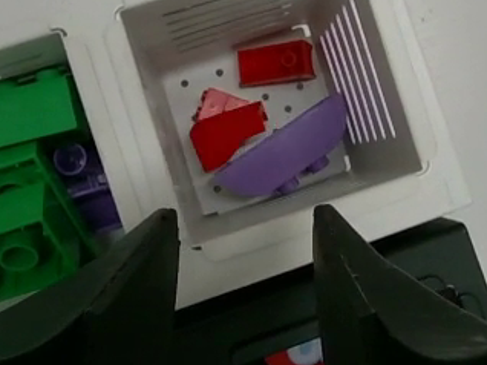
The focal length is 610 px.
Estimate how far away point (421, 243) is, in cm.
18.4
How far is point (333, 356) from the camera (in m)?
0.097
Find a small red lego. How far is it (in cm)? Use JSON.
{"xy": [218, 101], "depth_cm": 27.2}
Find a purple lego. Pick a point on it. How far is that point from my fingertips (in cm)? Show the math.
Where the fingertips would meet: at (245, 219), depth ≈ 14.9 cm
Purple lego: at (296, 151), depth ≈ 25.9 cm
Ahead = object depth − fingertip depth = 25.9 − 14.9 = 11.0 cm
Right of the fingertips ≈ 1.8 cm
Down from the fingertips ≈ -1.5 cm
Distance = √(ahead² + right² + down²) = √(11.0² + 1.8² + (-1.5)²) = 11.2 cm
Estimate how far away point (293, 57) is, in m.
0.273
